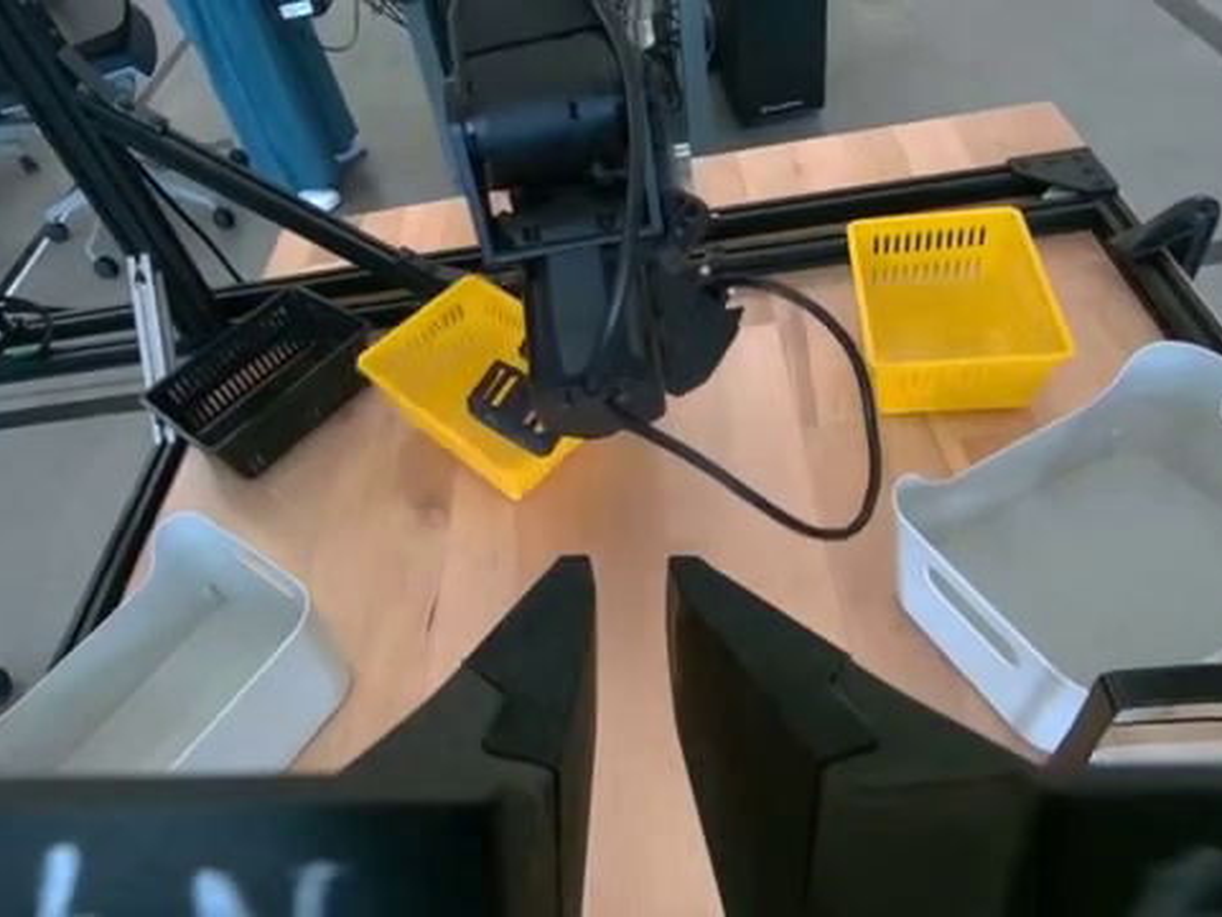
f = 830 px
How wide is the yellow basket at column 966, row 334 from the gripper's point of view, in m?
0.127 m
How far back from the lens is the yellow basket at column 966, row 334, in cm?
57.8 cm
